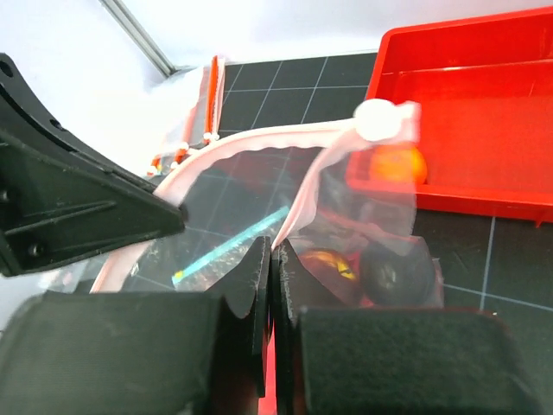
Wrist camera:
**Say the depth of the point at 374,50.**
63.2 cm

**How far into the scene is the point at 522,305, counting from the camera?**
36.7 cm

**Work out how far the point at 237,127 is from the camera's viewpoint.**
68.3 cm

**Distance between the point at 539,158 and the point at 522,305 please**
19.0 cm

